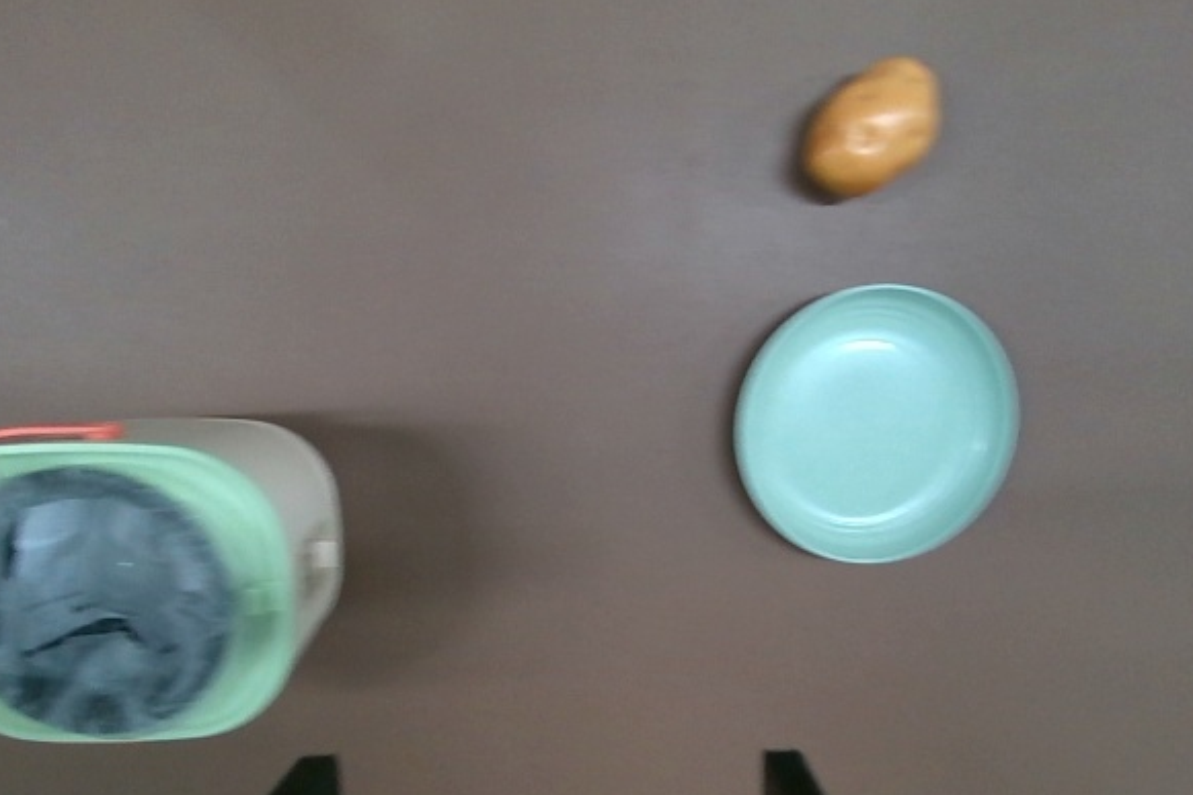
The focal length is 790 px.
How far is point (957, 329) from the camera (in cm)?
55.0
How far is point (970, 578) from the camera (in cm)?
60.9
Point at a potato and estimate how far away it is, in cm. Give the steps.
Position in the image: (879, 122)
Endpoints: (807, 174), (937, 84)
Size in the image = √((937 - 807)² + (174 - 84)²) = 158 px
Physical size ≈ 9.4 cm
Depth = focal length · physical size / size in the image = 790 · 9.4 / 158 = 47.0 cm
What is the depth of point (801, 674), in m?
0.617
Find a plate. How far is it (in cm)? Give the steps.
Position in the image: (879, 399)
Endpoints: (736, 423), (1017, 423)
Size in the image = 1017 - 736 = 281 px
Physical size ≈ 20.4 cm
Depth = focal length · physical size / size in the image = 790 · 20.4 / 281 = 57.4 cm
